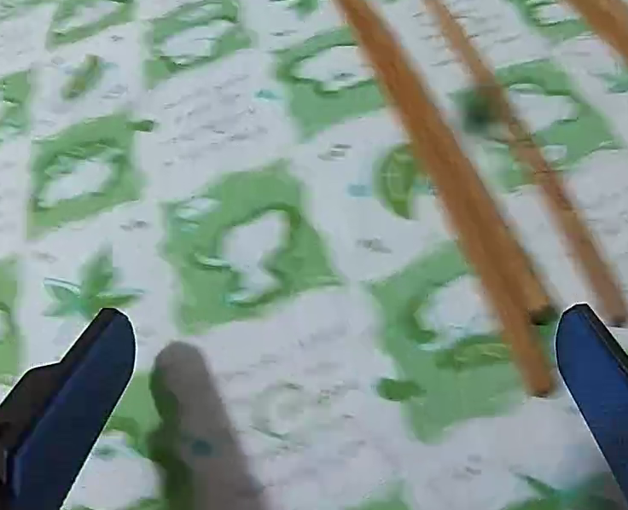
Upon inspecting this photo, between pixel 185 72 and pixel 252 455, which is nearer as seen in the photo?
pixel 252 455

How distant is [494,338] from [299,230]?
0.191 ft

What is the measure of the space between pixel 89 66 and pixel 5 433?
0.530 ft

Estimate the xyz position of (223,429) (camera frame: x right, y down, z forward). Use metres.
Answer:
(-0.021, 0.042, 0.118)

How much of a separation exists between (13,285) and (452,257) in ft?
0.42

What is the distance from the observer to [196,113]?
0.17 meters

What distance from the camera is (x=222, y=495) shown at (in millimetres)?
110

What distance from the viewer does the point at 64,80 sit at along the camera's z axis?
0.613ft

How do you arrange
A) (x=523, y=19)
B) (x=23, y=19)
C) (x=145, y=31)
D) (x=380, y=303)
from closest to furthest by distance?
(x=380, y=303) → (x=523, y=19) → (x=145, y=31) → (x=23, y=19)

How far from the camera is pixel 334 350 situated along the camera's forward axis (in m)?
0.12

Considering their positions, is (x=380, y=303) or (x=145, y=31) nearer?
(x=380, y=303)

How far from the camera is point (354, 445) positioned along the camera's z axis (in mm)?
113

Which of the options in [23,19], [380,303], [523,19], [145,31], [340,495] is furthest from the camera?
[23,19]

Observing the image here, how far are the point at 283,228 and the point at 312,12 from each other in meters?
0.10

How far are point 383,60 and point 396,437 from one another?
0.12 metres

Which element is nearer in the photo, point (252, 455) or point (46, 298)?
point (252, 455)

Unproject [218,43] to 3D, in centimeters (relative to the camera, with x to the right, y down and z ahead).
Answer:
(-3.7, -7.8, 18.3)

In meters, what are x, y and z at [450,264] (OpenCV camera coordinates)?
(0.034, 0.003, 0.131)

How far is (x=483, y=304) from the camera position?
12.5 cm

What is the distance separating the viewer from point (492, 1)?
176mm

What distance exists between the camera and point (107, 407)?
0.338 feet

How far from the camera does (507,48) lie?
0.16 m

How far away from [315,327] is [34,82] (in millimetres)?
160
